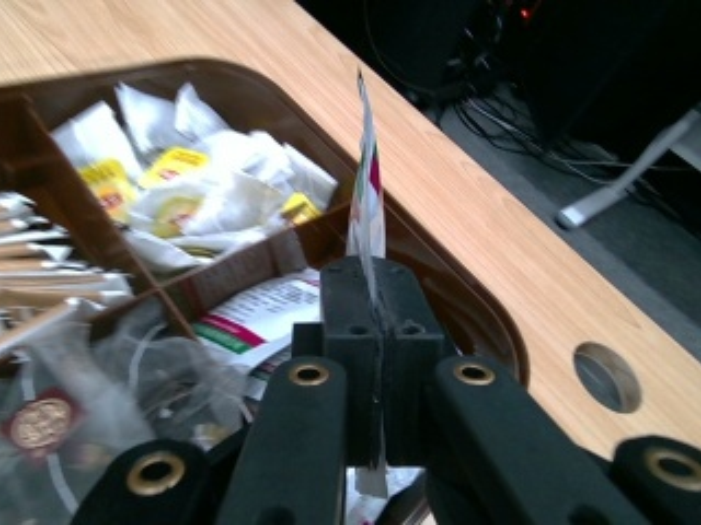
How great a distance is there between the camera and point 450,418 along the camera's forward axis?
2.55 inches

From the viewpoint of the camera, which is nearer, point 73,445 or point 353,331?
point 353,331

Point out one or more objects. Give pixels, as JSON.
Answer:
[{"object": "thin white packet", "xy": [364, 184]}]

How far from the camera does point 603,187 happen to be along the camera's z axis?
178.1cm

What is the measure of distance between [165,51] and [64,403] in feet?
1.049

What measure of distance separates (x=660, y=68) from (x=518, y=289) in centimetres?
168.0

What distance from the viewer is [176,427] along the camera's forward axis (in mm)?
156

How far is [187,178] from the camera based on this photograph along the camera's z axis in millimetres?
221

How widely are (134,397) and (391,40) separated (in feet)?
5.094

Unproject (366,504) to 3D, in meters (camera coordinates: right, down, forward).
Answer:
(0.005, 0.084, 0.166)

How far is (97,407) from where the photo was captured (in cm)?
14.8

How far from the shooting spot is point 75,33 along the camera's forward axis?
35.0cm

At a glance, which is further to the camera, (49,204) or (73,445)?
(49,204)

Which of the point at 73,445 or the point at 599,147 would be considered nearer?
the point at 73,445

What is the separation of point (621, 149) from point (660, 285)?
564 mm

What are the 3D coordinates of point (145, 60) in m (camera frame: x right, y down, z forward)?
(-0.159, -0.157, 0.359)

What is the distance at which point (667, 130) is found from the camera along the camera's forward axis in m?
1.655

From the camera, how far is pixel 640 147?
1.751 metres
